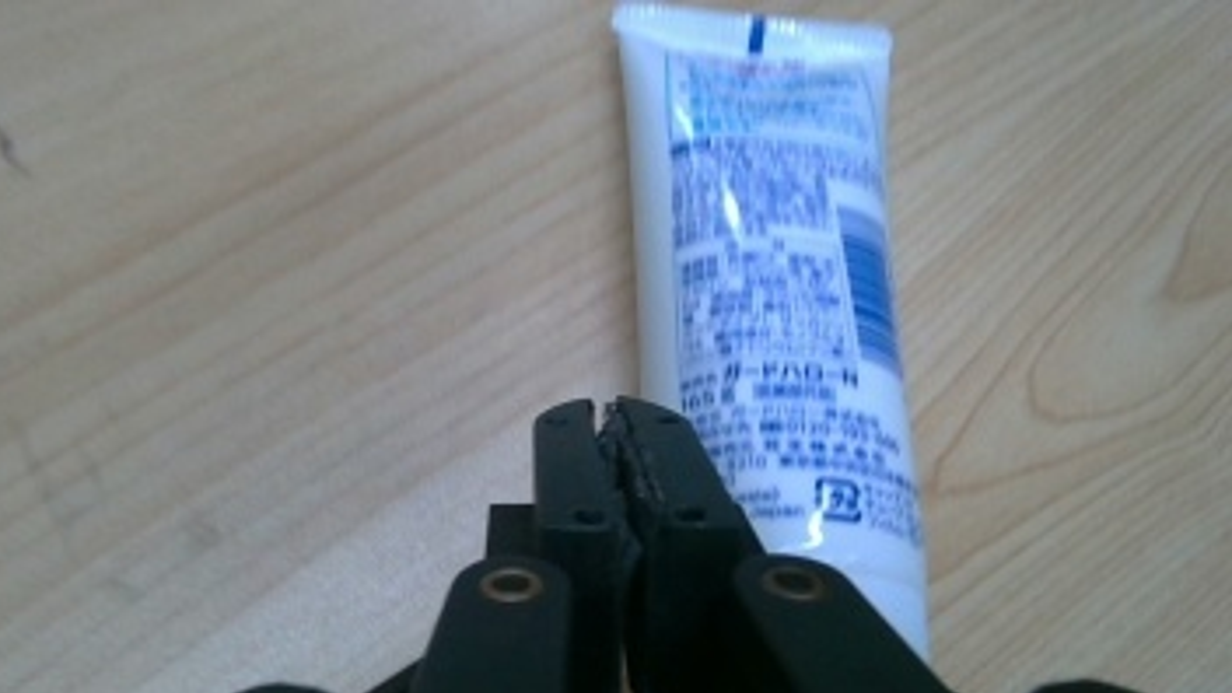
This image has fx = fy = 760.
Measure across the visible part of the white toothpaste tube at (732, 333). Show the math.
True size: about 4.0 cm
Edge pixels: (641, 339), (892, 323)
Apparent size = sqrt((892 - 641)^2 + (339 - 323)^2) = 252 px
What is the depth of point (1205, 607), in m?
0.14
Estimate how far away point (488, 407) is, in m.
0.14
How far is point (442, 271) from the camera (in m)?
0.15
